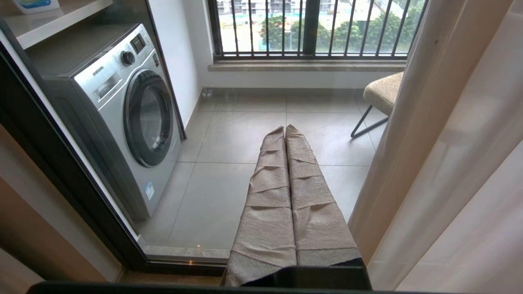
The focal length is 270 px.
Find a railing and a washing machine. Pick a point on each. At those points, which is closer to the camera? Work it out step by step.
Railing: at (258, 31), depth: about 185.2 cm
Washing machine: at (97, 62), depth: about 90.9 cm
Comparison: 90.9 < 185.2
Answer: washing machine
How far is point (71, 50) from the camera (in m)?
0.94
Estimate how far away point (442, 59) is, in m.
0.32
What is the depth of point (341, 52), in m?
1.91
